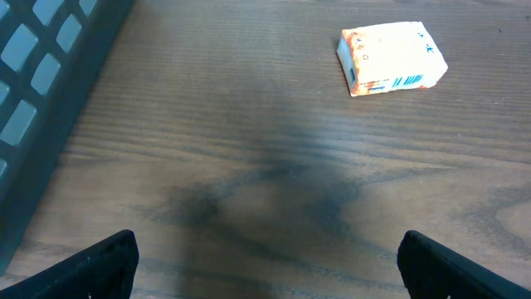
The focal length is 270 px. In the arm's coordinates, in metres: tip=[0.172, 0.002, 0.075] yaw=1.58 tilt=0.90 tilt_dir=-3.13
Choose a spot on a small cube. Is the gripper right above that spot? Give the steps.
Small cube: pixel (392, 59)
Spot straight below the gripper: (264, 259)
Offset right in the image ≈ 0.096 m
Offset up in the image ≈ 0.143 m
Image right, in the arm's axes = (cos(yaw), sin(yaw)) = (cos(1.58), sin(1.58)) = (-0.009, 1.000)
Image up, in the arm's axes = (-sin(yaw), cos(yaw)) = (-1.000, -0.009)
Move = offset right * image right + offset up * image up = 0.096 * (-0.009, 1.000) + 0.143 * (-1.000, -0.009) = (-0.144, 0.095) m
New position = tip + move = (0.172, 0.002) + (-0.144, 0.095) = (0.028, 0.097) m
Distance to move = sqrt((-0.144)^2 + 0.095^2) = 0.173 m
Lined up (within 0.02 m)? 0.173 >= 0.02, so no
